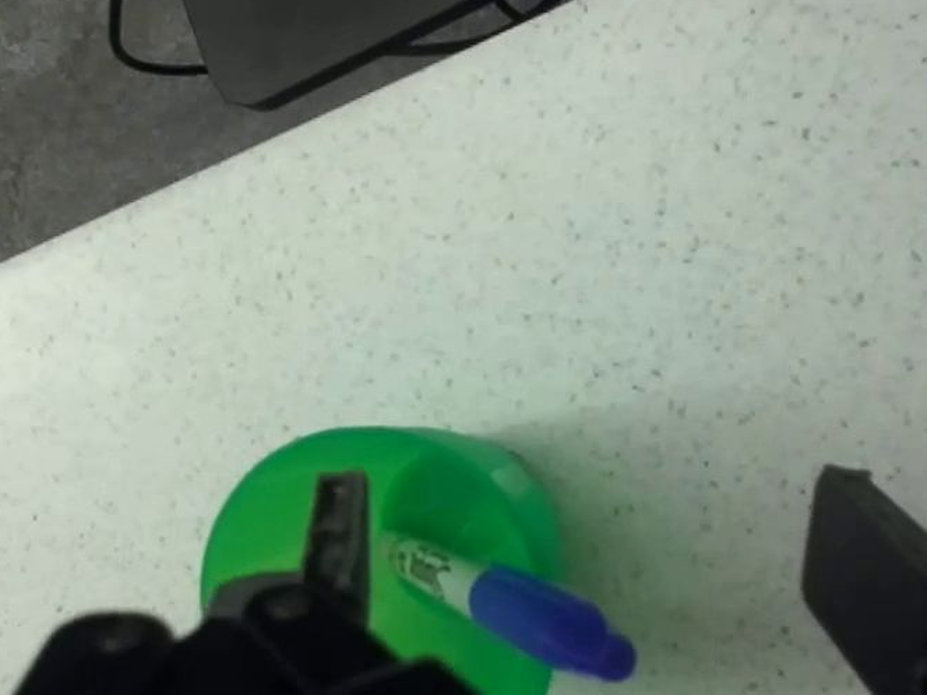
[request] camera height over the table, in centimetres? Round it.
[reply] around 27 cm
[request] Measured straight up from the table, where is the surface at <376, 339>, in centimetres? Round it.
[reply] around 0 cm
